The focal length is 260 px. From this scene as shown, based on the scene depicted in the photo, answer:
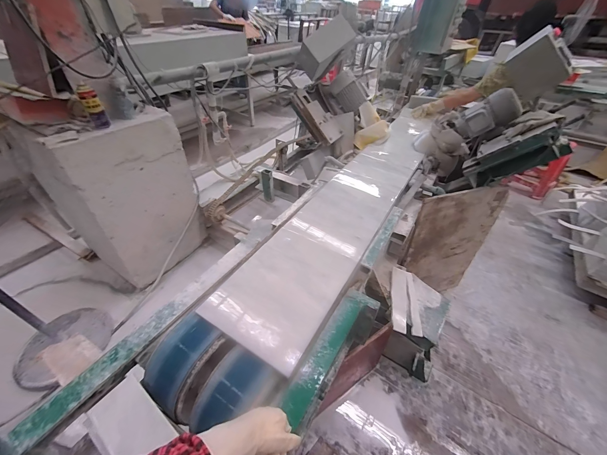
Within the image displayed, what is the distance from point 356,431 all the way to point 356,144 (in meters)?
1.42

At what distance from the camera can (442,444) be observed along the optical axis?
1.07 meters

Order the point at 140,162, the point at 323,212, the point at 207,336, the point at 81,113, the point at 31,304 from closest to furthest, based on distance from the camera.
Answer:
the point at 207,336 → the point at 323,212 → the point at 81,113 → the point at 140,162 → the point at 31,304

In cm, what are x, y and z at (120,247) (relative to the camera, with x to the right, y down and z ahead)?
(-96.5, 10.7, 136.1)

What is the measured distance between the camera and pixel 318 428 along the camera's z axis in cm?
109.0

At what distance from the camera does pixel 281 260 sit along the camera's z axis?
0.83 metres

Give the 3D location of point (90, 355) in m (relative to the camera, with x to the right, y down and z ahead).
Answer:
(-0.589, 0.353, 0.711)

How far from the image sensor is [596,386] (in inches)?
48.50

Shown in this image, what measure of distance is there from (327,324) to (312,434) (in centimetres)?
70.7

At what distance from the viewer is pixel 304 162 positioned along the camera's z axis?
1.40m

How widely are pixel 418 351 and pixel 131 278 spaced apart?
153.1cm

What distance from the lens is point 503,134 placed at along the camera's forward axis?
107.9 cm

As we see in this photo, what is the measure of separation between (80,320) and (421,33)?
2.62 metres

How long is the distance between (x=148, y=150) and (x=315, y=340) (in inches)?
48.88

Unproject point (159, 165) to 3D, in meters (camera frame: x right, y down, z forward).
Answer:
(-0.770, -0.333, 1.378)

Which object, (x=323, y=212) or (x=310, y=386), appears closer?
(x=310, y=386)

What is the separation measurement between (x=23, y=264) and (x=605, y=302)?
3.59 m

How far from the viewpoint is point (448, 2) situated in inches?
58.25

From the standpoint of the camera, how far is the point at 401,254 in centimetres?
126.2

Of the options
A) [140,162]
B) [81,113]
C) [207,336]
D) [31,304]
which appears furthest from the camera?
[31,304]

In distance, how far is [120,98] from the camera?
3.783 ft

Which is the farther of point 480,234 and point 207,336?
point 480,234
